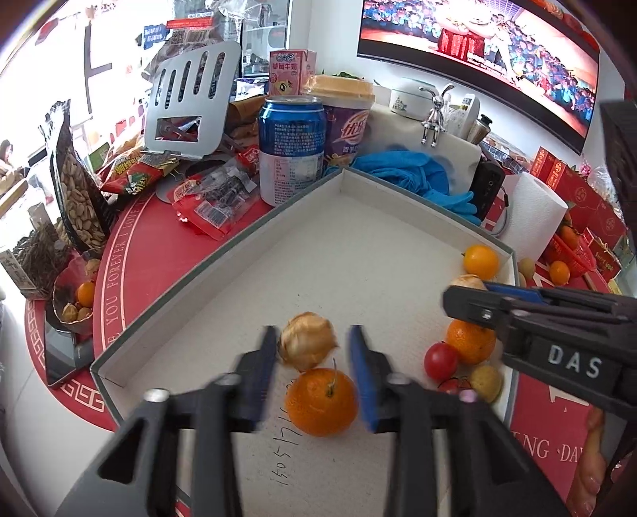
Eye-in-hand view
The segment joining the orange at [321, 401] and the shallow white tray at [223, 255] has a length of 10.9cm.
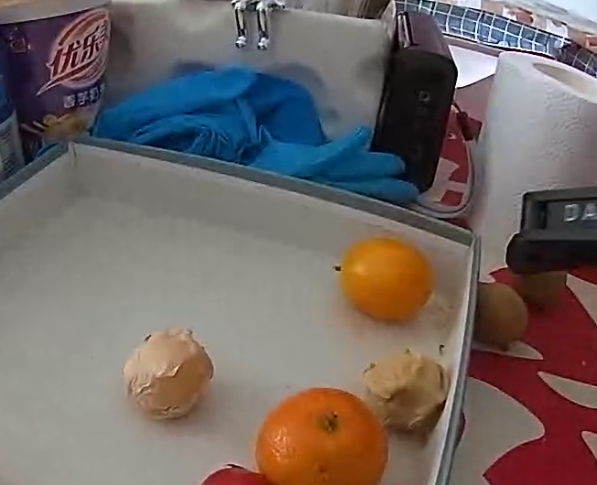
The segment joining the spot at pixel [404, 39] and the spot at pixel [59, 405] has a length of 26.3cm.
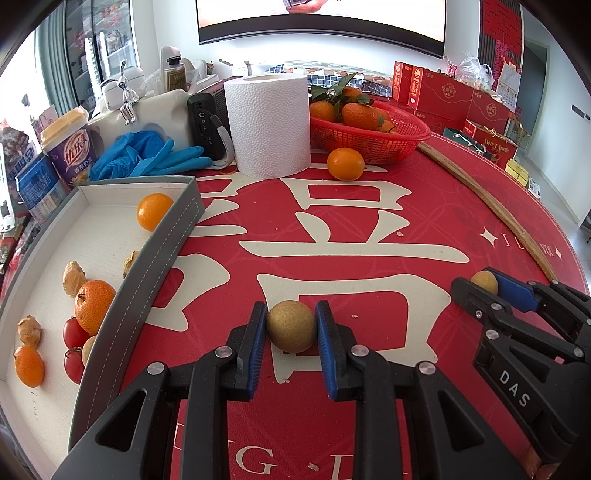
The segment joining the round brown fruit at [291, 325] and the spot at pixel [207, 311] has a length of 5.9cm.
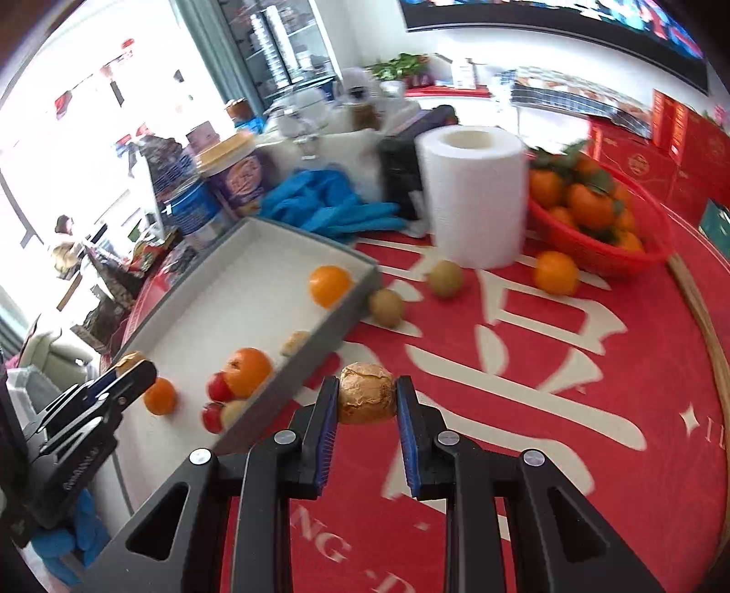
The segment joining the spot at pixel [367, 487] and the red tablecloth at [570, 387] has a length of 14.0cm.
